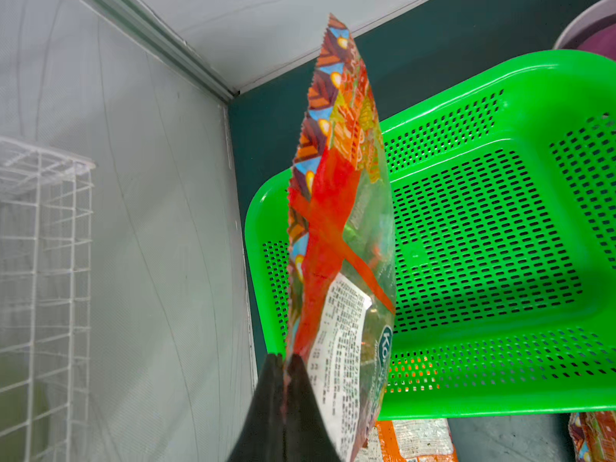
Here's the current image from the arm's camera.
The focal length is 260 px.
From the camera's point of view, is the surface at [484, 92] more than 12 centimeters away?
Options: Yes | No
Yes
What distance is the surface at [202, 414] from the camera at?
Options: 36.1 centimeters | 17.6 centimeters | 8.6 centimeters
36.1 centimeters
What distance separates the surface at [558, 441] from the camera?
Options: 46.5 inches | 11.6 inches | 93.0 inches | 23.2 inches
11.6 inches
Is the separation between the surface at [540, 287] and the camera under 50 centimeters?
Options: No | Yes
Yes
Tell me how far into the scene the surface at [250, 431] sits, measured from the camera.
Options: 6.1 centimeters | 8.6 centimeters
6.1 centimeters
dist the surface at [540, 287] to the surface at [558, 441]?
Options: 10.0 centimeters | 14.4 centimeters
14.4 centimeters
